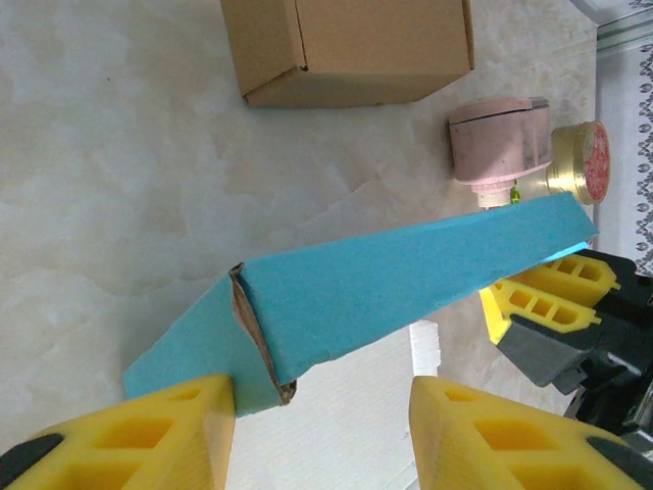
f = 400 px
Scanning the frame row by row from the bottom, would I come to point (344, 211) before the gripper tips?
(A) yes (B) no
(B)
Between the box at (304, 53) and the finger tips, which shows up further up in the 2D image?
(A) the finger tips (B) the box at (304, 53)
(B)
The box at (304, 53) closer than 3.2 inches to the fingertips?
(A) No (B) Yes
(A)
